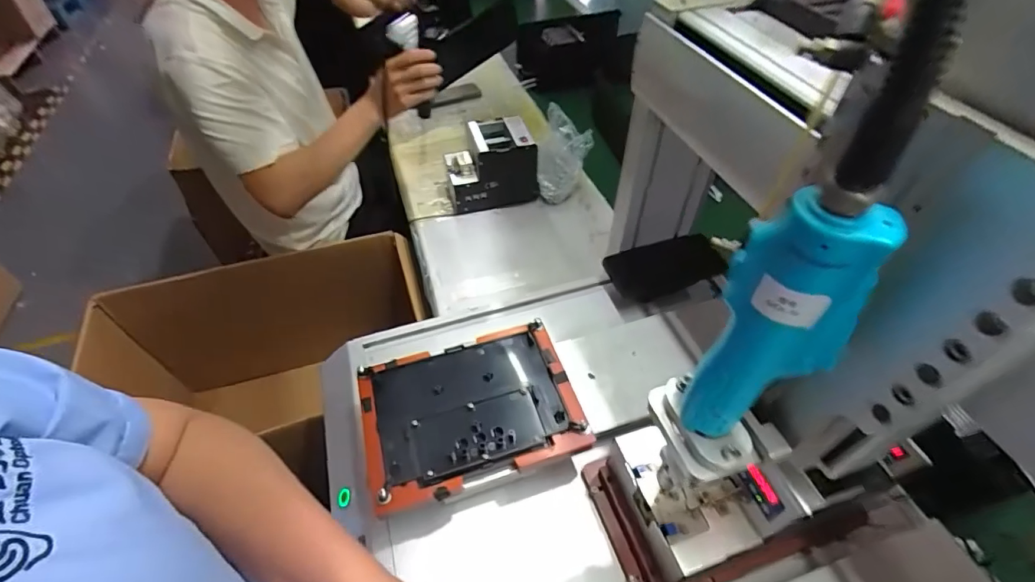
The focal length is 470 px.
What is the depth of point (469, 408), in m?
0.491
